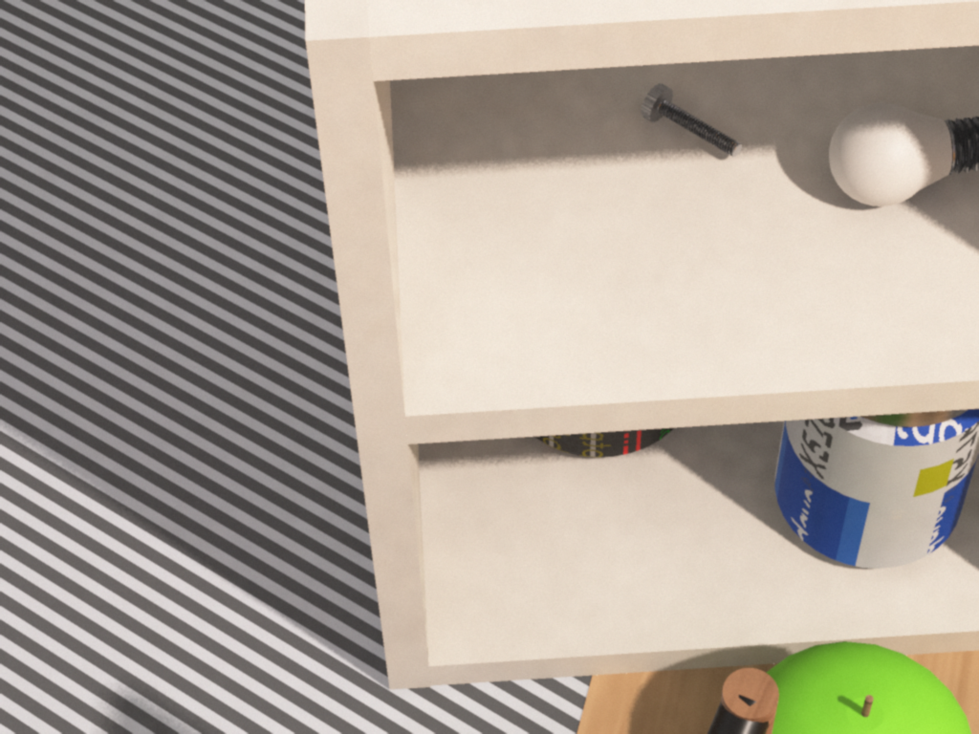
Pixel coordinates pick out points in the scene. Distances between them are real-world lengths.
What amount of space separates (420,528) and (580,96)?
158mm

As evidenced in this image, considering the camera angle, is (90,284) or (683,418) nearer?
(683,418)

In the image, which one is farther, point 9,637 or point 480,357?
point 9,637

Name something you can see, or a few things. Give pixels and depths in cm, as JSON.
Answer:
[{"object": "bulb", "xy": [899, 152], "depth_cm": 61.8}]

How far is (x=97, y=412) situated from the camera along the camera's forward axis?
2.646 ft

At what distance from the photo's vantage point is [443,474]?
76.9cm

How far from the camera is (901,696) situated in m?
0.65

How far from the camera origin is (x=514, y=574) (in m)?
0.74

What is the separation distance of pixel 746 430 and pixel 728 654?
0.09 metres

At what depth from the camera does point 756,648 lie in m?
0.73

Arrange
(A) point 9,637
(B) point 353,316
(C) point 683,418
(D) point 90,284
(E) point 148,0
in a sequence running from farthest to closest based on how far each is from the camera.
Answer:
(E) point 148,0
(D) point 90,284
(A) point 9,637
(C) point 683,418
(B) point 353,316

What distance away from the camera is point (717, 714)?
0.45 meters

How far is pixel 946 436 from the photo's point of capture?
67.3 cm

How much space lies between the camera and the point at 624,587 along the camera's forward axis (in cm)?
74.0

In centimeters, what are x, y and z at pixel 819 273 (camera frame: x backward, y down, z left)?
(-62.7, -2.8, -9.9)

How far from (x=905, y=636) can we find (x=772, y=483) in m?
0.07

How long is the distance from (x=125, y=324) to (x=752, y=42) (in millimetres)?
406

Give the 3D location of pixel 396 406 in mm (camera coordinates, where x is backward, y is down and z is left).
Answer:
(-595, 11, 26)
